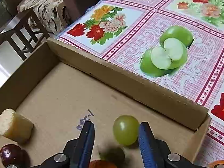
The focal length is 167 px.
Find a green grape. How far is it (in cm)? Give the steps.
Pixel: (126, 129)
Endpoints: (123, 146), (127, 114)
Span in pixels = √((127 − 123)² + (146 − 114)²) = 32 px
Real span ≈ 2.6 cm
Depth = focal length × real span / span in pixels = 167 × 2.6 / 32 = 13.6 cm
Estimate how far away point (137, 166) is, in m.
0.124
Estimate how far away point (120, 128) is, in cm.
12.8
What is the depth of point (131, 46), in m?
0.208
